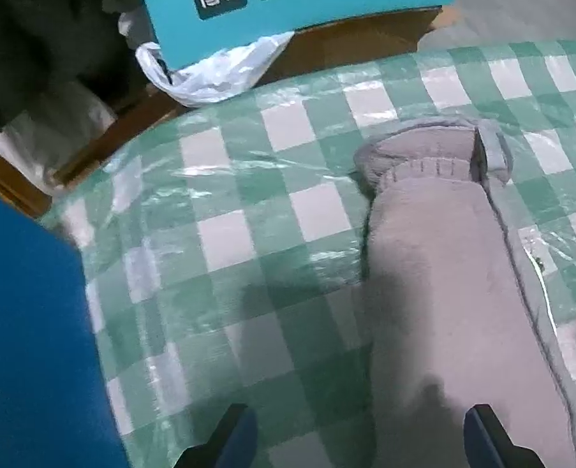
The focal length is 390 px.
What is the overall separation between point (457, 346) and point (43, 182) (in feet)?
2.350

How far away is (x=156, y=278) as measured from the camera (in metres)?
0.223

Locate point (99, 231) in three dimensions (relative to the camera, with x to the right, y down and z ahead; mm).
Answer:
(-135, -7, 257)

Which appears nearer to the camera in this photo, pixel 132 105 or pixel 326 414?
pixel 326 414

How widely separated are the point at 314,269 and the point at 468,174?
0.330 feet

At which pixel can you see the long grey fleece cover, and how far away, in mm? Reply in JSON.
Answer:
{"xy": [450, 312], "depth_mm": 159}

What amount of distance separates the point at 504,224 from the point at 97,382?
24.6cm

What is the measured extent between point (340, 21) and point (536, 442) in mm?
438

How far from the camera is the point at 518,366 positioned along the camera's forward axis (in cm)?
14.9

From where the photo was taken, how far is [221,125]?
26.7cm

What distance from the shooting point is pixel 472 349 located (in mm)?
153

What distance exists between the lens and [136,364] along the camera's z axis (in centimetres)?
21.0

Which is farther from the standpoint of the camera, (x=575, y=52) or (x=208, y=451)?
(x=575, y=52)

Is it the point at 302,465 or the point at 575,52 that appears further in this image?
the point at 575,52

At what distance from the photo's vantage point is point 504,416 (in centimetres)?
14.0

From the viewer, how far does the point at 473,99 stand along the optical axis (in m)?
0.258

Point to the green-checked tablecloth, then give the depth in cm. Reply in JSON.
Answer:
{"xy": [246, 234], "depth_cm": 23.6}

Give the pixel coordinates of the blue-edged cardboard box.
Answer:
(9,324)

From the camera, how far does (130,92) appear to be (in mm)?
710

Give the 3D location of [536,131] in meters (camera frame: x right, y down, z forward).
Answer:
(0.181, -0.087, 0.247)
